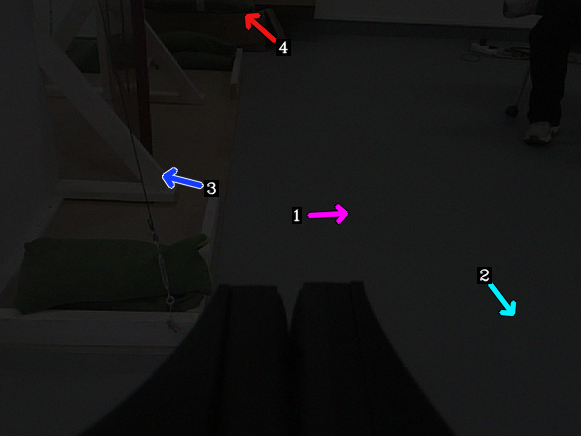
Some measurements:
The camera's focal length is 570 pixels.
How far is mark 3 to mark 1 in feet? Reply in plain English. Estimated: 2.0 ft.
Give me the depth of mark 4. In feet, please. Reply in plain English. Its depth is about 11.5 ft.
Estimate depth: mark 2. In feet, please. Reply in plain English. Looks like 5.1 ft.
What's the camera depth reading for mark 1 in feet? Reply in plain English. 6.4 ft.
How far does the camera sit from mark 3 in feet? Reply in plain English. Roughly 6.2 ft.
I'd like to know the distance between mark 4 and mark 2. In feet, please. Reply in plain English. Estimated: 8.5 ft.
